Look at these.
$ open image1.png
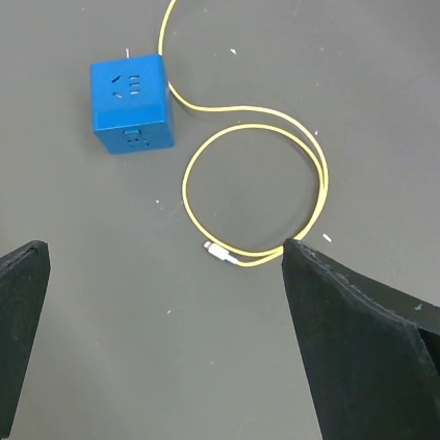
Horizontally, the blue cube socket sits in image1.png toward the left.
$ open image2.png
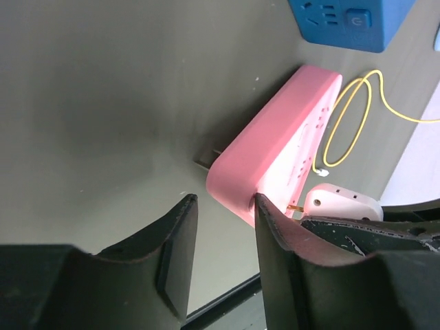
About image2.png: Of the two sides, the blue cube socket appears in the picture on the right.
